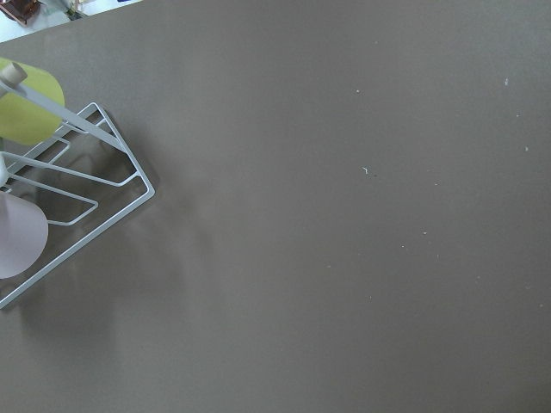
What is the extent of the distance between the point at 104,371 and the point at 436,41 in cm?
49.0

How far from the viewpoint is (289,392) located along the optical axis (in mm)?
388

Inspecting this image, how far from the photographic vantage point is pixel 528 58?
1.313 feet

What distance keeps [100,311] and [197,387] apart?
13.3 centimetres

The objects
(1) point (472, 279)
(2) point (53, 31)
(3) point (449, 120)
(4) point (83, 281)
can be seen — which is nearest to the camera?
(1) point (472, 279)

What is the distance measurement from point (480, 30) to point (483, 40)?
0.036 feet

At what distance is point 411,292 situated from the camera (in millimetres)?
384

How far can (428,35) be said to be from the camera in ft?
1.378

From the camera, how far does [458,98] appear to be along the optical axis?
40.5cm

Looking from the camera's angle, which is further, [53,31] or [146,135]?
[53,31]

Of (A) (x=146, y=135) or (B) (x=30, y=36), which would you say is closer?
(A) (x=146, y=135)

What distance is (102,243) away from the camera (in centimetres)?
44.2

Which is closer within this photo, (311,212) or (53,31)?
(311,212)

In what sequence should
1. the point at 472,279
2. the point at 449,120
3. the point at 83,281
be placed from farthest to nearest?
the point at 83,281, the point at 449,120, the point at 472,279

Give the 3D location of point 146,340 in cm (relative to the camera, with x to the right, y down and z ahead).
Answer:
(-13.5, 13.7, 41.7)

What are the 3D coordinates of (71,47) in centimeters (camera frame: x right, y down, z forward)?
(-24.9, -19.6, 48.6)

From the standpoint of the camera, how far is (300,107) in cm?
43.0

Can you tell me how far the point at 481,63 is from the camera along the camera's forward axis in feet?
1.335

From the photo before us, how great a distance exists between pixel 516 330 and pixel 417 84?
10.08 inches

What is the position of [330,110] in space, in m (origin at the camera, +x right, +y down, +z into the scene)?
(0.058, -0.104, 0.424)

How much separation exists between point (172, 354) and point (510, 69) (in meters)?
0.449

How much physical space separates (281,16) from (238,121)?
0.426 ft

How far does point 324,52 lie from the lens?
17.14 inches
